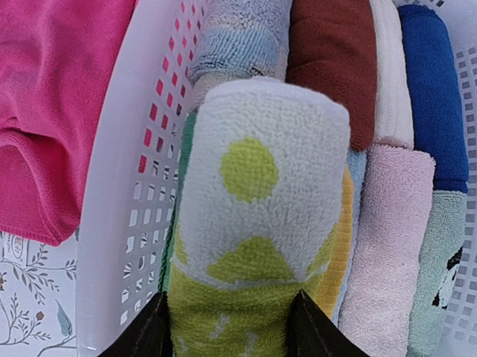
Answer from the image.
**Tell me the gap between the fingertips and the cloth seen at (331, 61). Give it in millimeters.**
Roughly 134 mm

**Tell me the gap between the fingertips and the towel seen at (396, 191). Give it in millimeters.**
Roughly 111 mm

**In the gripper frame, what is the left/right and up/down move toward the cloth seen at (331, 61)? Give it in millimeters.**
60 mm to the right and 83 mm up

